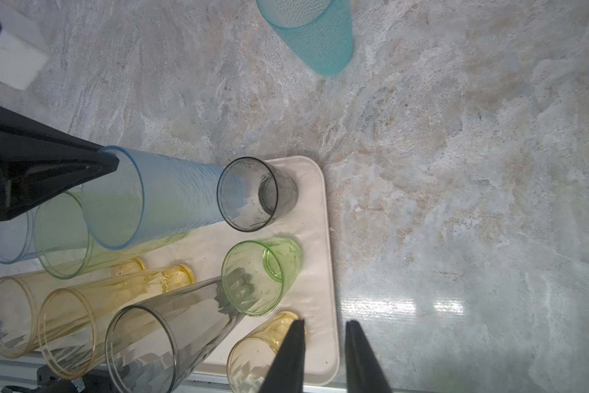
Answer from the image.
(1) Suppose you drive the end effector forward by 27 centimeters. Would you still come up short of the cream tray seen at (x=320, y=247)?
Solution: no
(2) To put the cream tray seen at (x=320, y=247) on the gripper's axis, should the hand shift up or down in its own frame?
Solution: It's down.
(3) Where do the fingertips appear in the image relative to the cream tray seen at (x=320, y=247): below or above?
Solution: In the image, the fingertips are below the cream tray seen at (x=320, y=247).
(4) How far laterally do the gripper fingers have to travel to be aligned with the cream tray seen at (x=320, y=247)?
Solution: 0.5 inches to the left, approximately.
